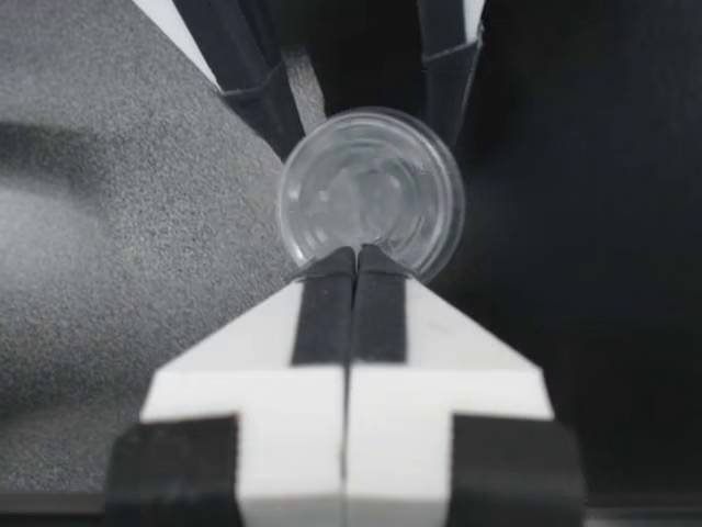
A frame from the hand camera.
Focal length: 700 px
distance camera to the point at column 74, row 463: 23.4 cm
straight-line distance the point at column 49, row 365 to the point at column 655, row 291: 19.2 cm
the point at column 180, row 102 camera distance: 22.3 cm
the point at column 32, row 462 vs the point at column 655, row 291 nearer: the point at column 655, row 291
the point at column 699, row 366 camera range: 16.5 cm
depth to the point at column 49, row 365: 23.9 cm
true distance the point at column 180, row 102 to the point at column 32, row 462: 13.3 cm
